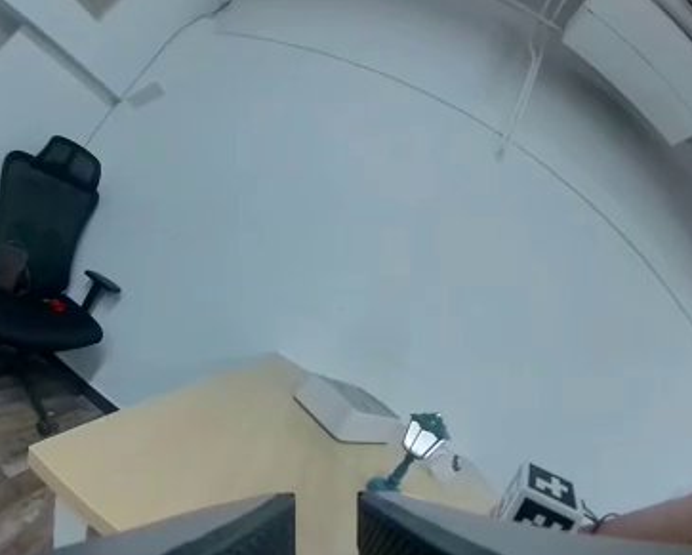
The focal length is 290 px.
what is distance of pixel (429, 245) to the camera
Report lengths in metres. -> Roughly 1.18m.
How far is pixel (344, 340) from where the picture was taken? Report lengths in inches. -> 44in, roughly.
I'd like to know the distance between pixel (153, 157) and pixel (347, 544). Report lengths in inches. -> roughly 66in
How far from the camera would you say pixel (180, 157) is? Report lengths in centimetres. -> Approximately 125cm.
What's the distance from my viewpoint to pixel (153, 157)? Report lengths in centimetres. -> The depth is 125cm.
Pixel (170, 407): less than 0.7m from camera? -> yes
